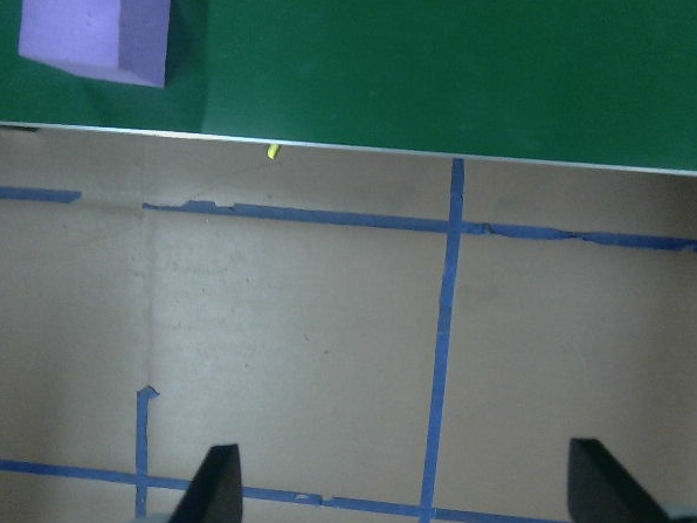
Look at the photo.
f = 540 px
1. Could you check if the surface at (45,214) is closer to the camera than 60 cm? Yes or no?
yes
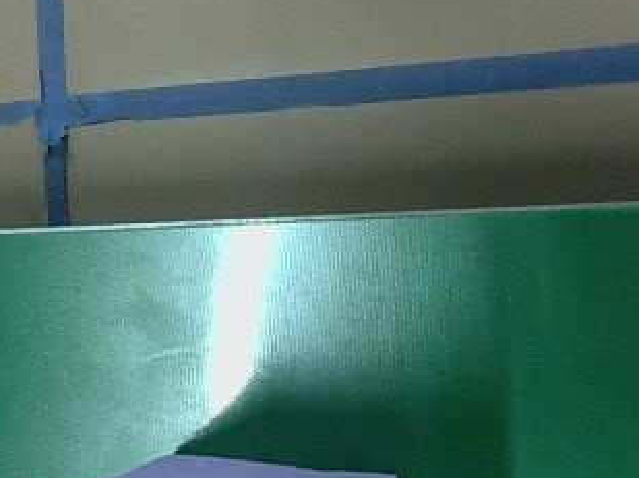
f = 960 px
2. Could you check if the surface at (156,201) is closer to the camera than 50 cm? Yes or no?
yes
